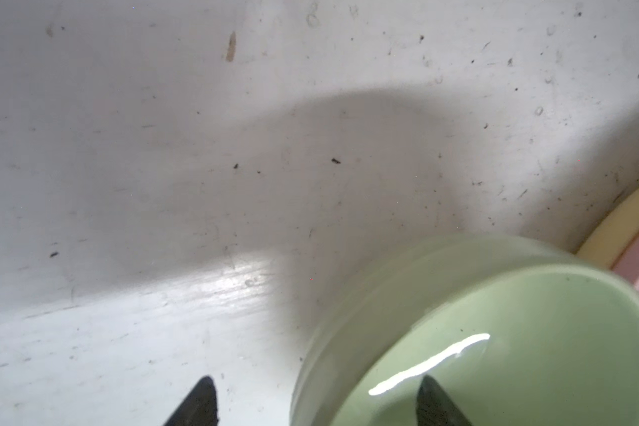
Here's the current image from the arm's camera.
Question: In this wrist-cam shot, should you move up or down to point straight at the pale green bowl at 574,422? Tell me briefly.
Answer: It has to go down to point at the pale green bowl at 574,422.

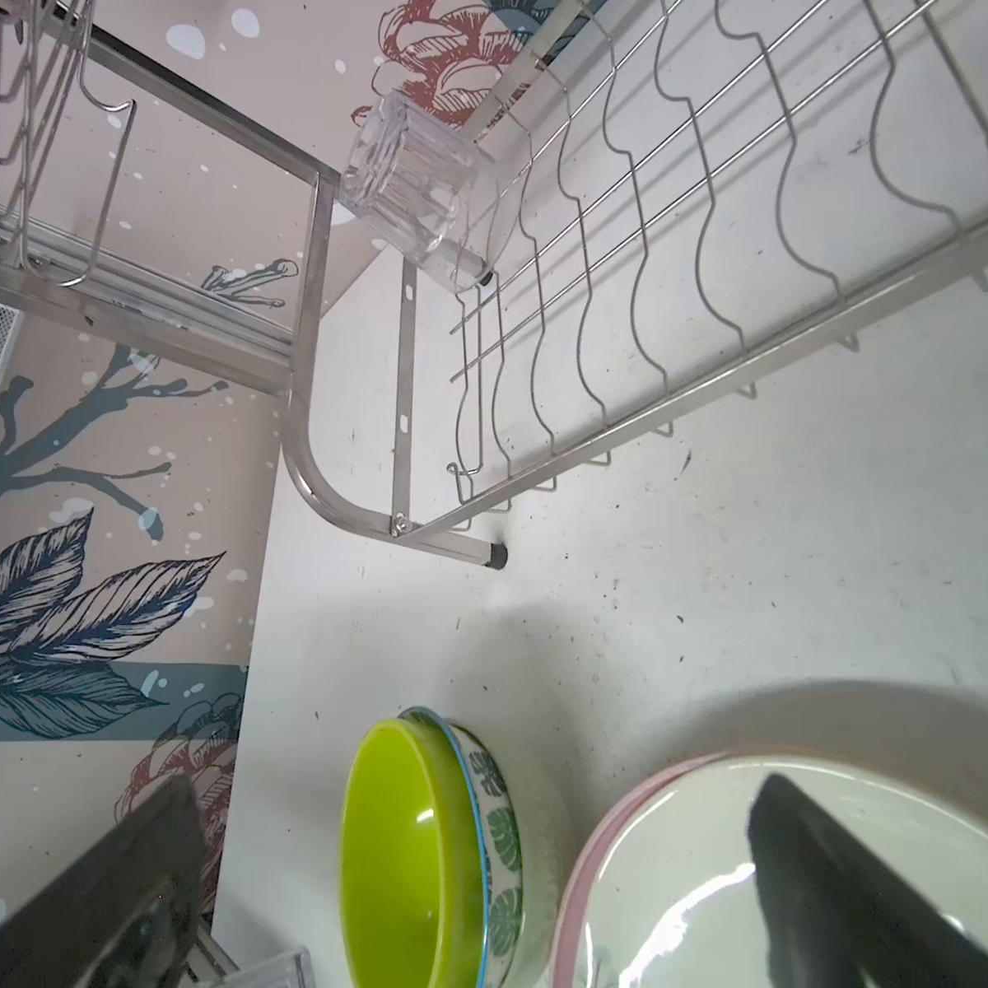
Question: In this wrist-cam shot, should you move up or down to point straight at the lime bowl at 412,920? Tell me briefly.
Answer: It has to go down to point at the lime bowl at 412,920.

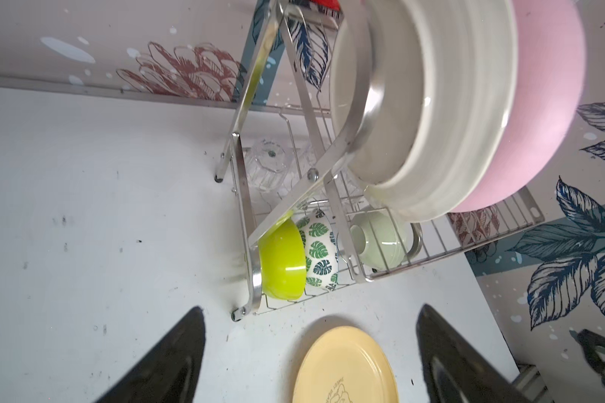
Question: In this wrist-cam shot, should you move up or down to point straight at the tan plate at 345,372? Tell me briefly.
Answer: It has to go down to point at the tan plate at 345,372.

